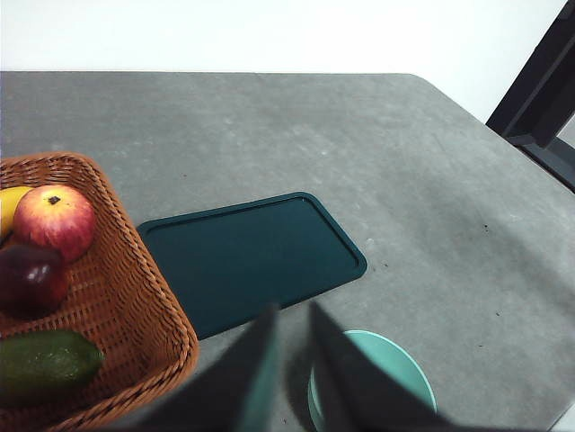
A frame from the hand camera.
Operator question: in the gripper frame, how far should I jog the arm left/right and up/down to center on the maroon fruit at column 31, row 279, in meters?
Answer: 0.215 m left, 0.094 m down
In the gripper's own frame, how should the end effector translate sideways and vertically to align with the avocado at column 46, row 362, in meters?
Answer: 0.180 m left, 0.131 m down
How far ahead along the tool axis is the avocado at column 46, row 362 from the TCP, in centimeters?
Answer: 13.5 cm
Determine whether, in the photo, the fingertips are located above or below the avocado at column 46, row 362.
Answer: above
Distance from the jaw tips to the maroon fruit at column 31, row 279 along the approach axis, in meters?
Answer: 0.189 m
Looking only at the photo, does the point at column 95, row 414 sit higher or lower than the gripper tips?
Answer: lower
